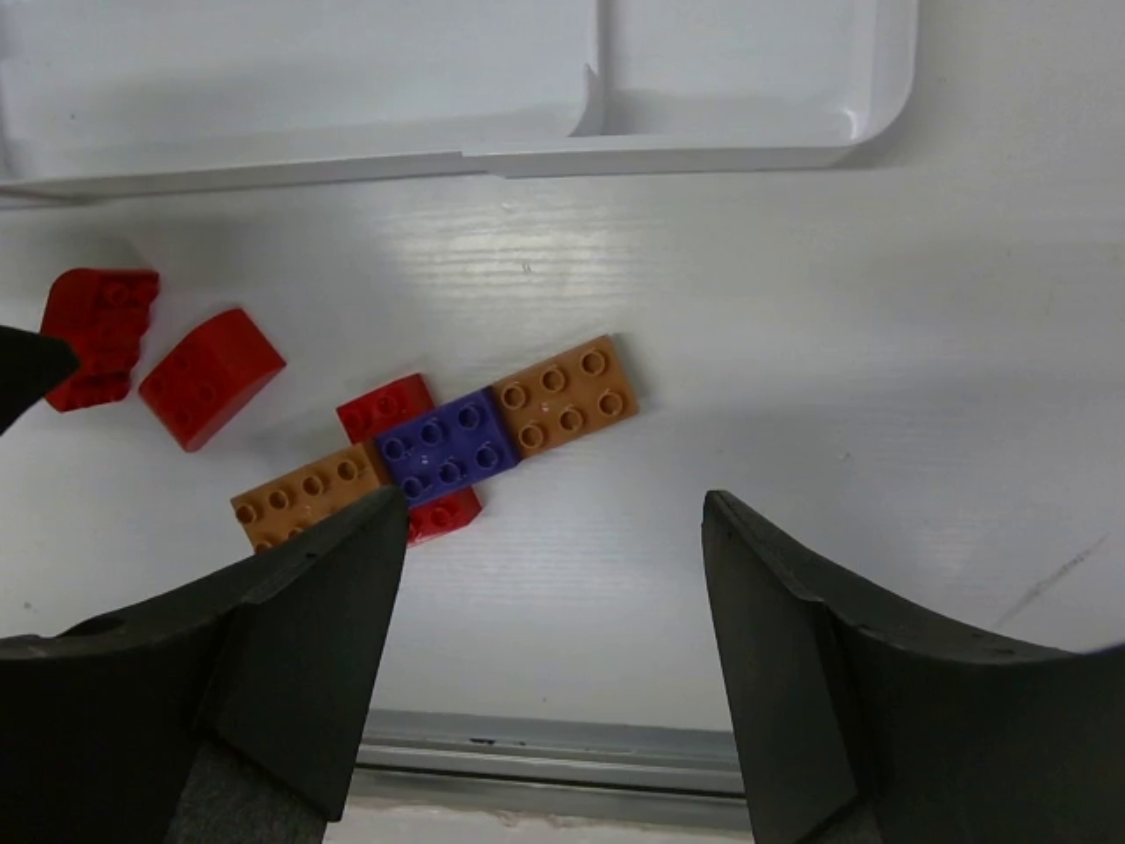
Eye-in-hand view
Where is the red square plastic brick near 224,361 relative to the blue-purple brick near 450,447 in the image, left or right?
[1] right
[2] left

2

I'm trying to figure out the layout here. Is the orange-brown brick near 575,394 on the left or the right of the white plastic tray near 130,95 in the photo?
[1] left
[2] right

2

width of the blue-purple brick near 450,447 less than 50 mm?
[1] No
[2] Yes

2

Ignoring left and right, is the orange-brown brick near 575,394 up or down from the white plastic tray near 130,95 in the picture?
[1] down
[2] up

1

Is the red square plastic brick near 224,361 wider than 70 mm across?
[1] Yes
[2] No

2

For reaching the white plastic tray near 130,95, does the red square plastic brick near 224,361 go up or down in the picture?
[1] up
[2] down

1

